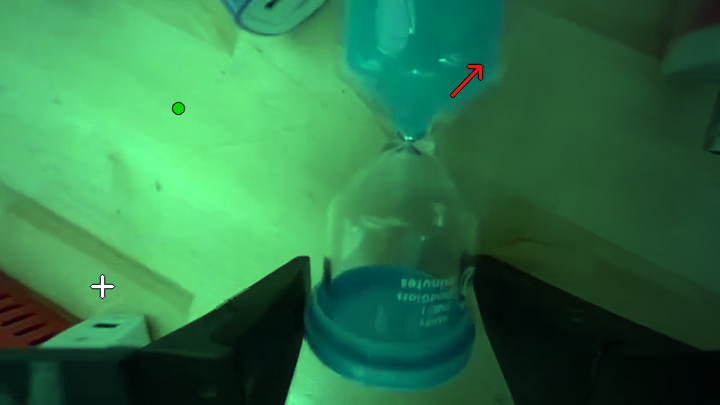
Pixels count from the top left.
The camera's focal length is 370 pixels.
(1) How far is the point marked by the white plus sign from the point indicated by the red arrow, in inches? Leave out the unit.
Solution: 6.5
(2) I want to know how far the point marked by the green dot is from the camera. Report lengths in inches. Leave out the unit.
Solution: 4.8
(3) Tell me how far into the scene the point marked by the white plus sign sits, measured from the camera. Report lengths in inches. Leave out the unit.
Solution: 5.9
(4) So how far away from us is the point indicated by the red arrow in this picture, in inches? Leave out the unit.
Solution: 2.8
